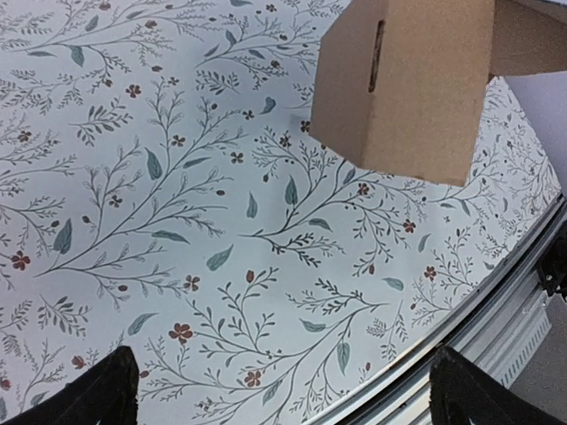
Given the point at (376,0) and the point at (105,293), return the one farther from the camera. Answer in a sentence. The point at (105,293) is the farther one.
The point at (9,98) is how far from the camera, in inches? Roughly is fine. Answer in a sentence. It's roughly 11 inches from the lens.
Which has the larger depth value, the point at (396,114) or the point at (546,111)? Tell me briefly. The point at (546,111), I'd say.
